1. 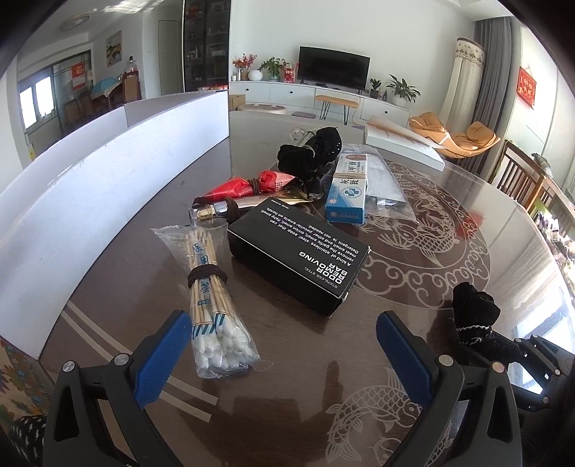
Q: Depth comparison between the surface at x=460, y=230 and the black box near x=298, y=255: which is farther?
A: The surface at x=460, y=230.
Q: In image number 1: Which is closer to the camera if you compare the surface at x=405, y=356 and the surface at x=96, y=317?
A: The surface at x=405, y=356 is closer.
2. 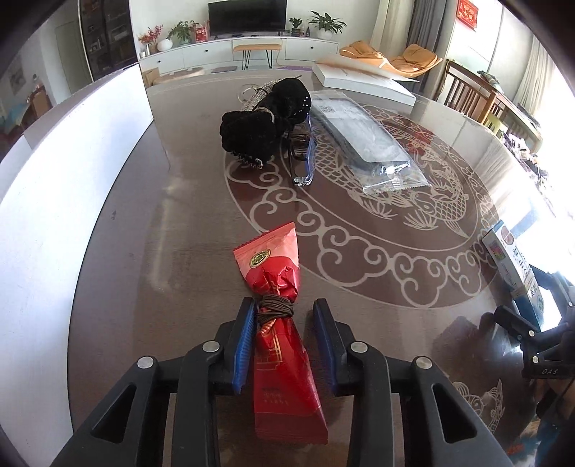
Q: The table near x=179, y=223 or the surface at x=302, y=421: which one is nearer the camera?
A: Going with the surface at x=302, y=421.
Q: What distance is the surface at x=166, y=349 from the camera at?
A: Close to 4.4 in.
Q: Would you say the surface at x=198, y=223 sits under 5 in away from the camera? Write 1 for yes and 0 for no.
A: 0
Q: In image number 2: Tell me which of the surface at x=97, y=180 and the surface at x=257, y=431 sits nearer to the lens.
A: the surface at x=257, y=431
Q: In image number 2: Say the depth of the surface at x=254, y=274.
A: The surface at x=254, y=274 sits about 4.9 in away.
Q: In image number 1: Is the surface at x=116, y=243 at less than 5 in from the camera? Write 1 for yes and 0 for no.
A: 0
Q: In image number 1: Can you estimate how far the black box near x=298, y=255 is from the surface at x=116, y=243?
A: The distance is about 8.0 in.
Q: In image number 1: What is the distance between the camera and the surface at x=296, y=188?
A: Approximately 10.8 in.
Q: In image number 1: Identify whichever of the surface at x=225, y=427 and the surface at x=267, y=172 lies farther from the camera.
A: The surface at x=267, y=172, by depth.
